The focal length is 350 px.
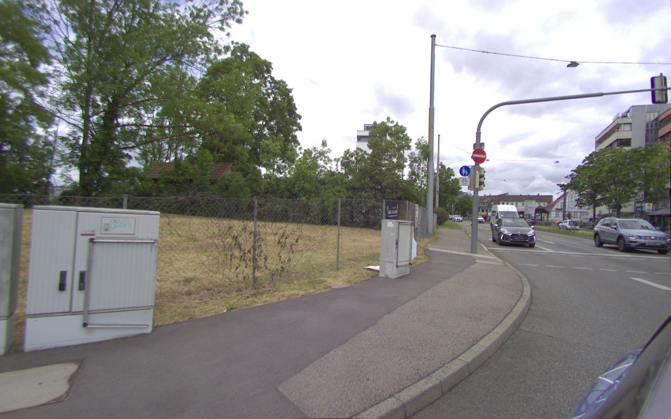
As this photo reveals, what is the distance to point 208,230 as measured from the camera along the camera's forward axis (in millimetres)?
12464

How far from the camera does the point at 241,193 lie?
21.6 meters

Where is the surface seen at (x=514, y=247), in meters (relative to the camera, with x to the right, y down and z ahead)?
(8.66, 1.90, 16.39)

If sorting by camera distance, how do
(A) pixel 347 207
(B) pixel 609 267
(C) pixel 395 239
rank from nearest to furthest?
1. (C) pixel 395 239
2. (B) pixel 609 267
3. (A) pixel 347 207

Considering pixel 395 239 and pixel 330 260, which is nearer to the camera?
pixel 395 239

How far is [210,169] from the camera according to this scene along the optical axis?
76.5 feet

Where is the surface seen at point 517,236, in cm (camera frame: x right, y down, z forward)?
(947, 151, 1767)

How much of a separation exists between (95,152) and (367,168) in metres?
13.9

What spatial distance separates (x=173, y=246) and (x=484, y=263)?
8078 millimetres

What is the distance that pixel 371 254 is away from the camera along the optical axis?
9.34 m

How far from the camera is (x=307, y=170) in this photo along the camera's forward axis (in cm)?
2156

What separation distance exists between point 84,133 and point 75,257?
17275mm

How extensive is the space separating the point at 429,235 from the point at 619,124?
274 feet

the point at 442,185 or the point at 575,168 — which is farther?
the point at 575,168

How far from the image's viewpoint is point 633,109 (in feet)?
240

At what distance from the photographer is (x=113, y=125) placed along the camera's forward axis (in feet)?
57.3

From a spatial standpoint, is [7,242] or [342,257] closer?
[7,242]

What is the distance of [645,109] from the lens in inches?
2824

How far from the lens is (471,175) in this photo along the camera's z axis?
44.3 ft

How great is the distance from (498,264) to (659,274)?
439cm

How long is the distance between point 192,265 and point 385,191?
577 inches

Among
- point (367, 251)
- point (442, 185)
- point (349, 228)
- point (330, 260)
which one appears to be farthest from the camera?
point (442, 185)

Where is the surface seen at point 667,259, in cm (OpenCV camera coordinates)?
(1269, 196, 1308)
